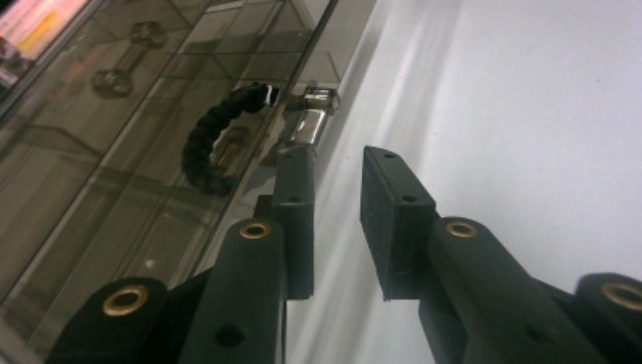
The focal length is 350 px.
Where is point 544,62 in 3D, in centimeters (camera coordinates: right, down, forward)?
(10.3, -5.5, 16.2)

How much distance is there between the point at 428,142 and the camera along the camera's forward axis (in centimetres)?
16.5

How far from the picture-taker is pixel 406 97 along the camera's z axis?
184 millimetres

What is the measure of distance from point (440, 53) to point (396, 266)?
0.147 m

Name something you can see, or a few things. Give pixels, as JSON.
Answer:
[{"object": "bracelet", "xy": [206, 142]}]

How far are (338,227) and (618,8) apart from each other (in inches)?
6.37

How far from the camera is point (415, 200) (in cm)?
8.1

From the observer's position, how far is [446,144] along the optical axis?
0.526ft

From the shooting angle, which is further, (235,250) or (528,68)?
(528,68)

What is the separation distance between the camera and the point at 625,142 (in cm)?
13.1

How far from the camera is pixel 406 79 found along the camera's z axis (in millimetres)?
191

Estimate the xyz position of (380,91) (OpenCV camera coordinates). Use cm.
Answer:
(3.3, -5.0, 19.4)

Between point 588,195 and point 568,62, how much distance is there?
67mm

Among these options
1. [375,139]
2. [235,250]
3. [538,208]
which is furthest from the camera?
[375,139]

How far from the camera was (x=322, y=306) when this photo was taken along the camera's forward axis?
0.473ft

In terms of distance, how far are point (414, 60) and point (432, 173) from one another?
0.076 metres

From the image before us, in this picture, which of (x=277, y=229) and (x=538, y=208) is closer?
(x=277, y=229)

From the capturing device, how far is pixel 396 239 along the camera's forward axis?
0.082 meters
